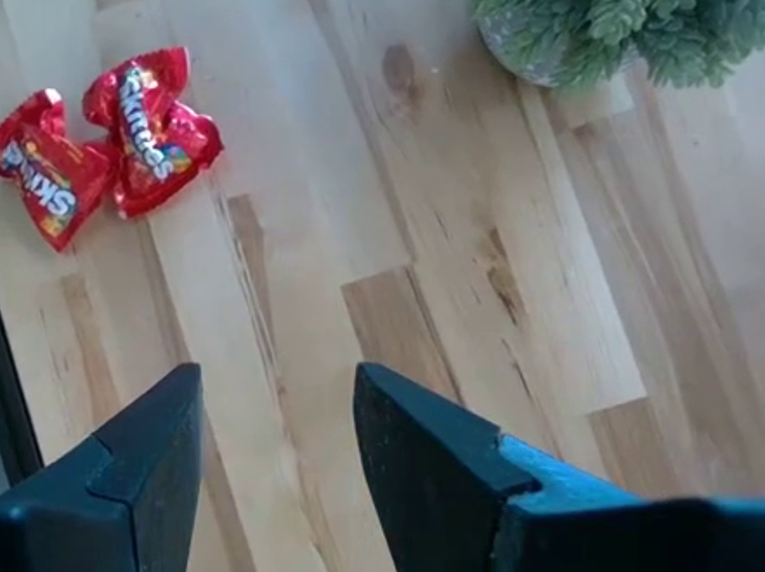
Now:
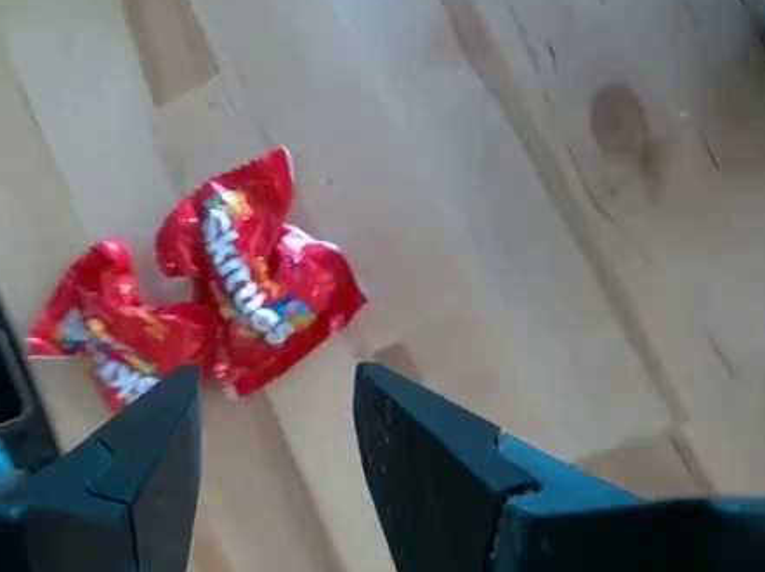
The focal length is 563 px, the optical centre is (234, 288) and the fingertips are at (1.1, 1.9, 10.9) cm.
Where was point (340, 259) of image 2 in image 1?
[212, 125]
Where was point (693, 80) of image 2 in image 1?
[442, 50]
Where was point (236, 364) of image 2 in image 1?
[130, 194]
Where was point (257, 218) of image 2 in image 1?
[159, 90]
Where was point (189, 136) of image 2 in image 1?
[119, 33]
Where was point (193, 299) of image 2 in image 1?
[106, 141]
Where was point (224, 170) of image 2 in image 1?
[140, 54]
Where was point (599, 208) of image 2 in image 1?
[380, 120]
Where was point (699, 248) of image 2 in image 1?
[435, 154]
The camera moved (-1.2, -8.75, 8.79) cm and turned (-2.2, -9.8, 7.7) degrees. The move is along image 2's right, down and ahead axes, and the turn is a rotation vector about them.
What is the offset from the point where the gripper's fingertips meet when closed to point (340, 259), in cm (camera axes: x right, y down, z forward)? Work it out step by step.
In image 1: (212, 125)
Lens distortion: small
Without the rotation = (212, 125) rotated by (2.2, 9.8, -7.7) degrees = (285, 98)
Disparity in y = 98 - 259 = -161 px
Pixels from centre = 98 - 288 = -190 px
Depth = (focal length * move down - pixels from centre * move ahead) / disparity = (563 * (-8.75) - (-190) * 8.79) / (-161) = (-4926.25 - (-1670.1)) / (-161) = -3256.15 / (-161) = 20.2 cm
Right of the camera = (x - centre x) * depth / focal length = (340 - 234) * 20.2 / 563 = 3.8 cm
Down from the camera = (y - centre y) * depth / focal length = (259 - 288) * 20.2 / 563 = -1.0 cm
From the fingertips = (right, down, depth) - fingertips = (3.8, -1.0, 20.2) - (1.1, 1.9, 10.9) = (2.7, -2.9, 9.3) cm
Would closing now pinch that exact spot? no
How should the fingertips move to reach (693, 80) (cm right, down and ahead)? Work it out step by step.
In image 1: (442, 50)
Lens distortion: small
Without the rotation = (442, 50) rotated by (2.2, 9.8, -7.7) degrees = (525, -31)
Disparity in x = 525 - 693 = -168 px
Pixels from centre = 525 - 234 = 291 px
Depth = (focal length * move right - pixels from centre * move ahead) / disparity = (563 * (-1.2) - 291 * 8.79) / (-168) = (-675.6 - 2557.89) / (-168) = -3233.49 / (-168) = 19.2 cm
Right of the camera ~ 15.9 cm
Down from the camera ~ -7.3 cm
From the fingertips = (right, down, depth) - fingertips = (15.9, -7.3, 19.2) - (1.1, 1.9, 10.9) = (14.8, -9.2, 8.3) cm
Would closing now pinch that exact spot? no
